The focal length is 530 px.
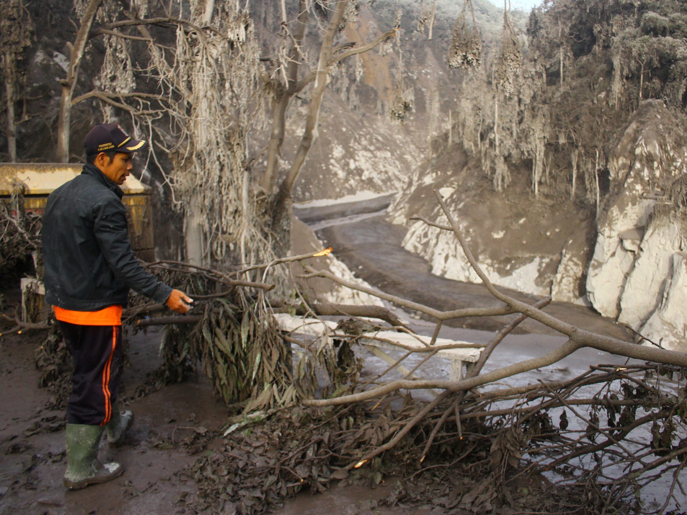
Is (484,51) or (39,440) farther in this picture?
(484,51)

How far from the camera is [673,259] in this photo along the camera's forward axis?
14867 millimetres

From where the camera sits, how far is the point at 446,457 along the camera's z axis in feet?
12.5

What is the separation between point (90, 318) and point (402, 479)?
2210mm

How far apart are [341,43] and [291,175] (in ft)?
10.7

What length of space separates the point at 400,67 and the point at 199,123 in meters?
3.68

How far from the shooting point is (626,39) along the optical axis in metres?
20.8

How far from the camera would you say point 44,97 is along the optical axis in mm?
13008

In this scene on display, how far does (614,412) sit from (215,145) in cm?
614

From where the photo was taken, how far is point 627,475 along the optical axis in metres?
2.99

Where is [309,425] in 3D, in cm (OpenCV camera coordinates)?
(-26, 126, 396)

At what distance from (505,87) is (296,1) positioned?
29761 mm

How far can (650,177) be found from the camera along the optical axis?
58.3ft

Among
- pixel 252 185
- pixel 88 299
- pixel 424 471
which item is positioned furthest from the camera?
pixel 252 185

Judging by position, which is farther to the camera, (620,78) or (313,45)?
(313,45)

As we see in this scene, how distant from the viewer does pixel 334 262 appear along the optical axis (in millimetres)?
20438

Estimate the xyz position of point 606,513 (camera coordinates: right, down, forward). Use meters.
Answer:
(1.49, 1.45, 3.01)

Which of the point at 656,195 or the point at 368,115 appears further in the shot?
the point at 368,115

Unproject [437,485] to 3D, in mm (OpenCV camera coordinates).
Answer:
(614, 1495, 3479)

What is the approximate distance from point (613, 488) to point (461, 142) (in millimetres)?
29077

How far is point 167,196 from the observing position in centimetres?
1294

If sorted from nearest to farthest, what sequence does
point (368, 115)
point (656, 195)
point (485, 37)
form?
point (656, 195)
point (485, 37)
point (368, 115)

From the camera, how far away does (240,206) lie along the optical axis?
27.5 ft
